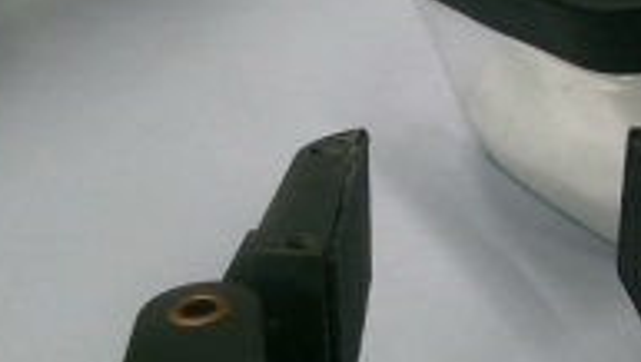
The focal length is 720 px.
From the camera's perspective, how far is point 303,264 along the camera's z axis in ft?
0.242

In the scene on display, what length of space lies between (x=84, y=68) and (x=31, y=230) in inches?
2.93

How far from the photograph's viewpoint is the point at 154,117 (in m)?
0.261

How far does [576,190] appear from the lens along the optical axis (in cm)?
17.1

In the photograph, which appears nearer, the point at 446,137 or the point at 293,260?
the point at 293,260

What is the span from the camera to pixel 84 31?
0.313 metres

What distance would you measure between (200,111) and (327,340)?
185 millimetres

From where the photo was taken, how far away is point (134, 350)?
68mm

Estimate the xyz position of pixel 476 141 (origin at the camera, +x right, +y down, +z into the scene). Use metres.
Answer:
(0.043, -0.011, 0.196)

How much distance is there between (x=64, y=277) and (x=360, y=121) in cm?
10.0

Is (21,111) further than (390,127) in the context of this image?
Yes

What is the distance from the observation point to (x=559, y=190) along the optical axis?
0.569 ft

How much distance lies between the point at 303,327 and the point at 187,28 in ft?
0.744

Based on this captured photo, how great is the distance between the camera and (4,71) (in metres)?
0.318

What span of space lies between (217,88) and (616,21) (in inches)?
6.92

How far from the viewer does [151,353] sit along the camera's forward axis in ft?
0.221

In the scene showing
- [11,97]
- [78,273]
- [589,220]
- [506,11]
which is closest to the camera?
[506,11]

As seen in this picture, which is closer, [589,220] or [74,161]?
[589,220]

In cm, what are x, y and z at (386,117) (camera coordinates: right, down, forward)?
(2.0, -1.9, 21.6)

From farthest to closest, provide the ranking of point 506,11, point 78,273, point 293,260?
point 78,273, point 506,11, point 293,260

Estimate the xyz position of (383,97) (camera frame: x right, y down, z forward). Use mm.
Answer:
(20, -26, 220)

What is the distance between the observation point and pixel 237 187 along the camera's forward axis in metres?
0.224
